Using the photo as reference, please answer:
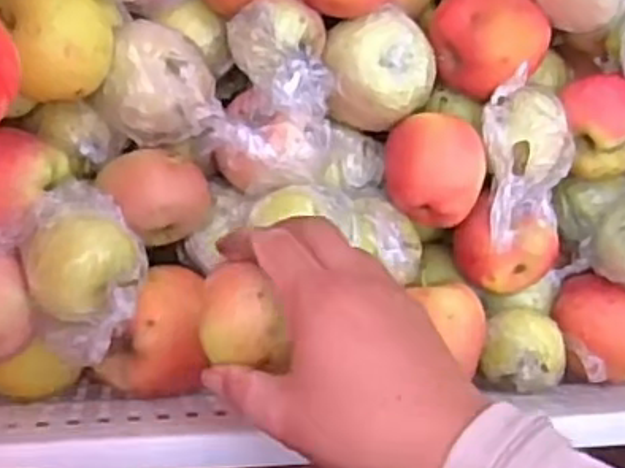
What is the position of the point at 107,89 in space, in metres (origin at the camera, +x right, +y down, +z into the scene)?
(-0.121, -0.086, 0.548)

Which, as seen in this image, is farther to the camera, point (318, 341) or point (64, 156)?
point (64, 156)

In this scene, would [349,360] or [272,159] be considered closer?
[349,360]

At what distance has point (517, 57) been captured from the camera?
0.591 m

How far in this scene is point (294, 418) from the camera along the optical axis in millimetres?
429

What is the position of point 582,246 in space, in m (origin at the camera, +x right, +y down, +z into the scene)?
(0.195, 0.009, 0.655)

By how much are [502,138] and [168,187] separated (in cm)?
21.4

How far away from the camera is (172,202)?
0.566 metres

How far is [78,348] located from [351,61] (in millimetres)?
241

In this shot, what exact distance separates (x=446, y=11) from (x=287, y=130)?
0.441 feet

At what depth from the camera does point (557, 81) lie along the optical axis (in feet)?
2.134

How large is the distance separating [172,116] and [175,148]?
38 millimetres

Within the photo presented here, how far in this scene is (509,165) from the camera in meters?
0.586

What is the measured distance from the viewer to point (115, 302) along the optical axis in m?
0.533

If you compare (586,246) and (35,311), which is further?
(586,246)

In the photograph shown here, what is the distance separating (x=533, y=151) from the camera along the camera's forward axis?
582 millimetres

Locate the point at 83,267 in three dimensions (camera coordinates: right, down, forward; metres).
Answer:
(-0.125, 0.018, 0.510)

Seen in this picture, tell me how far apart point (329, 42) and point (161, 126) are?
122 mm

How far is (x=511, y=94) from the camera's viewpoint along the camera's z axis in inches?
23.64

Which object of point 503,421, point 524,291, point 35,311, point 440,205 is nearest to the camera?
point 503,421

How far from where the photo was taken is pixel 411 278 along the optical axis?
0.602 metres

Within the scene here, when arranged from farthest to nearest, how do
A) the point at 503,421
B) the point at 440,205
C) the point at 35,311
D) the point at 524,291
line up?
the point at 524,291 > the point at 440,205 > the point at 35,311 > the point at 503,421

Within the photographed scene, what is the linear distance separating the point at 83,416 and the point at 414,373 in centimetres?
21.5
